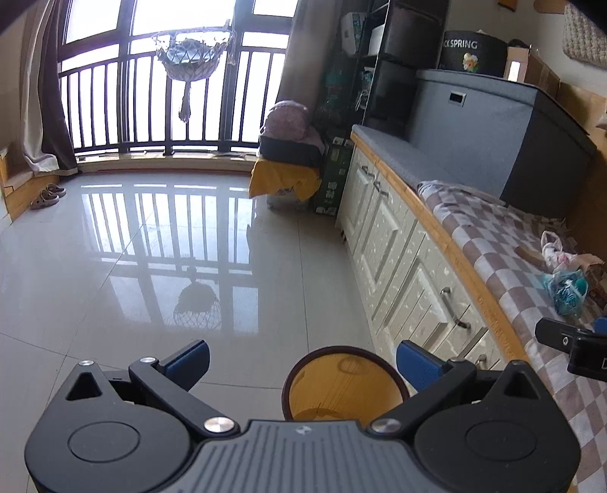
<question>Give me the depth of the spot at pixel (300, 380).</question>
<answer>21.7 in</answer>
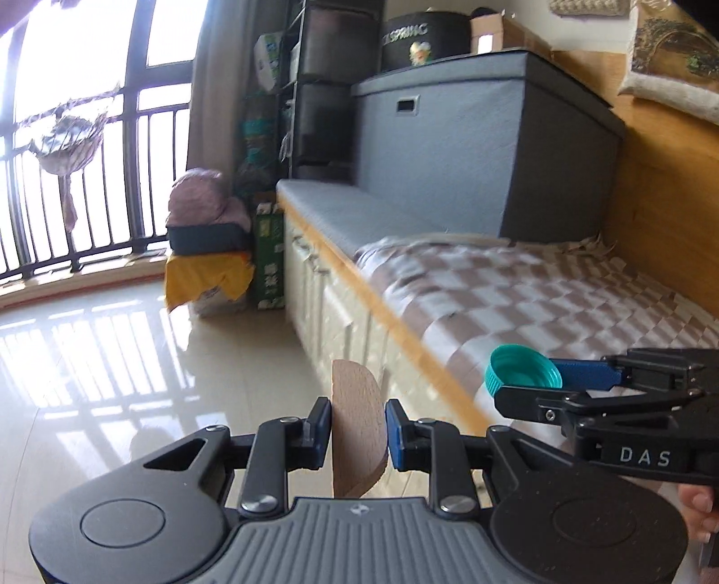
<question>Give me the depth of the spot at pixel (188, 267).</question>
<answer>42.7 in</answer>
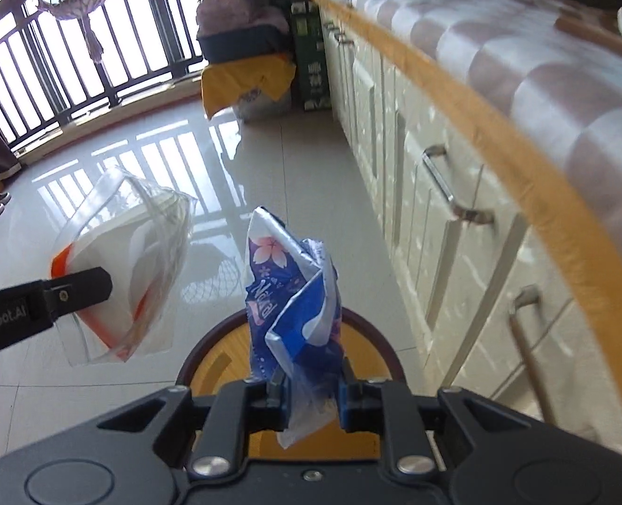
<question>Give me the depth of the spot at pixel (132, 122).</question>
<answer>65.0 in</answer>
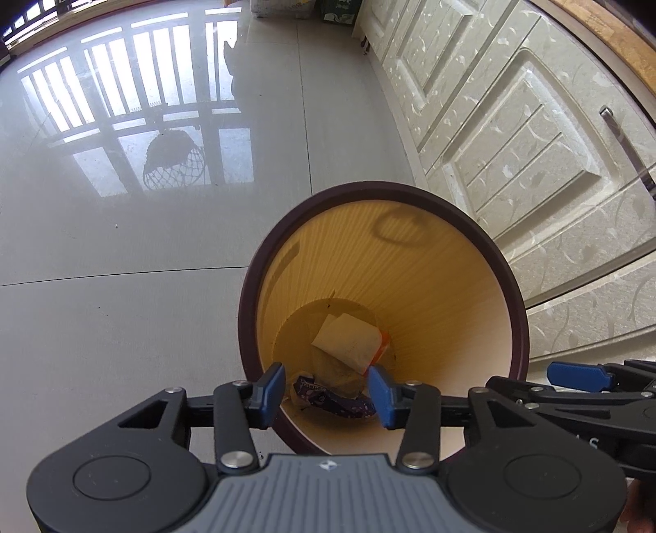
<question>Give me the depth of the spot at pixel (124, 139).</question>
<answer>19.9 in</answer>
